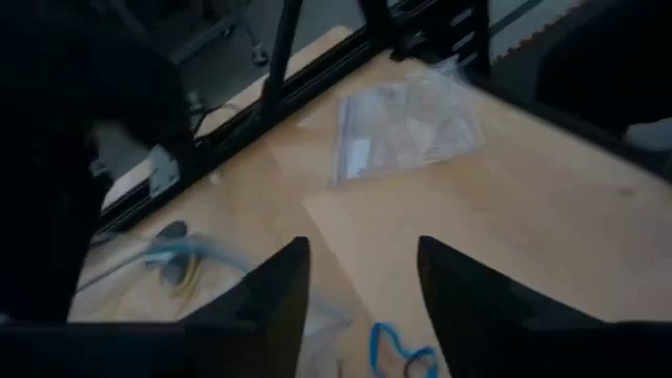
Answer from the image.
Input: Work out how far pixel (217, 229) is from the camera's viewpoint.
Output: Depth: 442 mm.
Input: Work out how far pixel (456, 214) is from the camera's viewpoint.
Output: Depth: 315 mm.
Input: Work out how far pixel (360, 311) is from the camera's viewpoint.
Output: Depth: 295 mm.
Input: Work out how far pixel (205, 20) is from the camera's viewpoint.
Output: Depth: 2763 mm.
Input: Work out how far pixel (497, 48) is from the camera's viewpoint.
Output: Depth: 1523 mm.
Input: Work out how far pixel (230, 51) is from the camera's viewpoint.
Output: Depth: 2779 mm.
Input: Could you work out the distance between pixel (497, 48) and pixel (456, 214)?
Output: My estimate is 1508 mm.
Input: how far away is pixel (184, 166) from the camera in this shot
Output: The depth is 517 mm.
